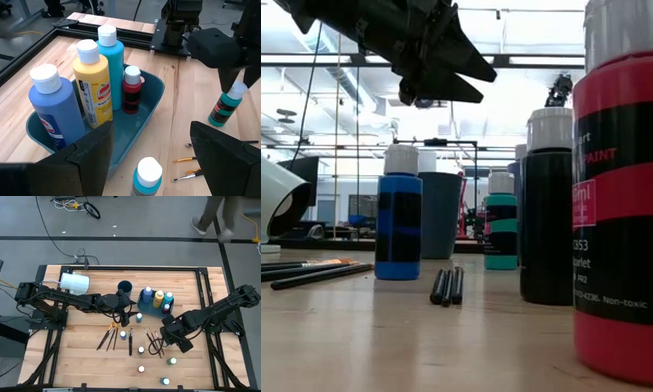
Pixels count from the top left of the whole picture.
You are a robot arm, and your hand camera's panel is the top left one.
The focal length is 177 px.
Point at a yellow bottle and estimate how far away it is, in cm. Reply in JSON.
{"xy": [92, 81], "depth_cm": 24.2}
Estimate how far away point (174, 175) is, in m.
0.286
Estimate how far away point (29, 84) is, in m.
0.405
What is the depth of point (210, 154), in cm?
8.2
